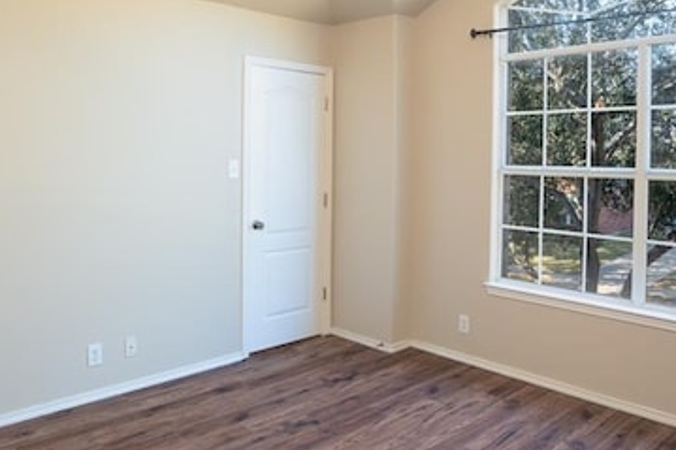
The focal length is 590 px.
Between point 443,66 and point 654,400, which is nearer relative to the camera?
point 654,400

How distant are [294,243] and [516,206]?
170 centimetres

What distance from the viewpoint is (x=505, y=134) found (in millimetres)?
4035

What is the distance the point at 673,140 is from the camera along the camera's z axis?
329 centimetres

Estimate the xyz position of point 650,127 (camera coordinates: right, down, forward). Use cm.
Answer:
(181, -57, 336)

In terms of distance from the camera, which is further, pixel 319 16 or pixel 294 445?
pixel 319 16

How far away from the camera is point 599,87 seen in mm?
3545

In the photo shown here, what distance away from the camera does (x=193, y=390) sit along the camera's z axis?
3831 mm

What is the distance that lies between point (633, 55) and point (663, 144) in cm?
55

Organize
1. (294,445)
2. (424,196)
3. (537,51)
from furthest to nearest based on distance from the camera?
(424,196)
(537,51)
(294,445)

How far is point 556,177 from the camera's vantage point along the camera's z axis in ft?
12.5

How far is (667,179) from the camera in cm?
332

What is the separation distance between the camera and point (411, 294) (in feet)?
15.1

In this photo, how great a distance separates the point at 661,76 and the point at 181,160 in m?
2.97

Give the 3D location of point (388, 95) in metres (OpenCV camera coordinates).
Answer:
(0.38, -0.97, 4.33)

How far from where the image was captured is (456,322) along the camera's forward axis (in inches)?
171

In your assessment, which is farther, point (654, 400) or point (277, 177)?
point (277, 177)

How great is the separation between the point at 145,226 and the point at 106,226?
25 cm

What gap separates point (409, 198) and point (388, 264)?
521mm

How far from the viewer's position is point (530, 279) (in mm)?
4025

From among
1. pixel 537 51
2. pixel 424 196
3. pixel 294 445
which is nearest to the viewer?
pixel 294 445

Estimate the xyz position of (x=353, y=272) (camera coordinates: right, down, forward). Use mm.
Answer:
(122, 357, 4739)

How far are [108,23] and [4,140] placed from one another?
35.3 inches
